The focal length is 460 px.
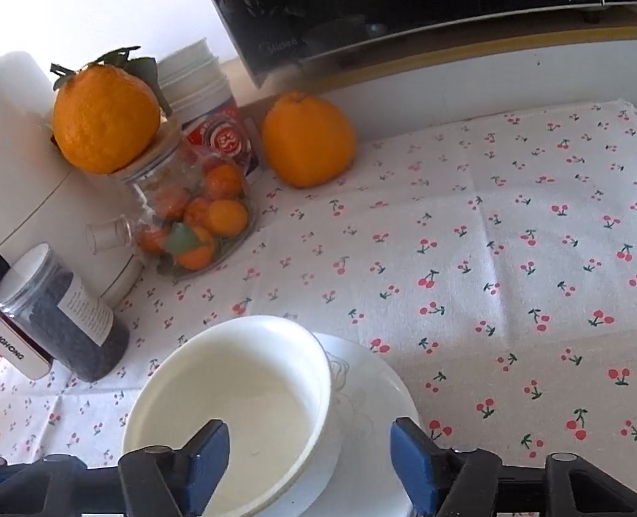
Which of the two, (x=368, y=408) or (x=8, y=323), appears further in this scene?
(x=8, y=323)

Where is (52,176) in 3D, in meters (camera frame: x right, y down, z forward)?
(-0.247, -0.084, 0.374)

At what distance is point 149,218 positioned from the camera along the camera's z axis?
0.406m

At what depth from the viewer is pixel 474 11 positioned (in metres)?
0.372

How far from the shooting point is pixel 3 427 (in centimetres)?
38.5

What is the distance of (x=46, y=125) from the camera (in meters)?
0.377

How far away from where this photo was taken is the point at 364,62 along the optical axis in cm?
48.1

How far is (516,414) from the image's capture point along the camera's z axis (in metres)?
0.227

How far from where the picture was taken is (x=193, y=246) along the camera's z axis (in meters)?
0.411

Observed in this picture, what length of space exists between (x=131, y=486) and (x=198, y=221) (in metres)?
0.367

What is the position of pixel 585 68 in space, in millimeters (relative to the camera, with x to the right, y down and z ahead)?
(298, -225, 421)

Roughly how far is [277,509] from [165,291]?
1.065 feet

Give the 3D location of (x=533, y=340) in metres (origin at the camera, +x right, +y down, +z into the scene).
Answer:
(0.132, 0.047, 0.255)

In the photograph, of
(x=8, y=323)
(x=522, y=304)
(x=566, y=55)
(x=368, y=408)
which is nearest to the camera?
(x=368, y=408)

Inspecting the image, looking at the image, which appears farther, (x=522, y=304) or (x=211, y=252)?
(x=211, y=252)

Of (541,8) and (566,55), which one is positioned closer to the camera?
(541,8)

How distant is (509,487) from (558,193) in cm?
32.5

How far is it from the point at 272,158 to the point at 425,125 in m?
0.184

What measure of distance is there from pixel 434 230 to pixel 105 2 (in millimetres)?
574

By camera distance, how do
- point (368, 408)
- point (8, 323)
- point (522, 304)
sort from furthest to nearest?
point (8, 323), point (522, 304), point (368, 408)

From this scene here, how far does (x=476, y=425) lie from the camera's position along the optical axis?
0.231 metres

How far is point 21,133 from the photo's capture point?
0.350 meters

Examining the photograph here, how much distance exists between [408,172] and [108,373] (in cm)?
34.1
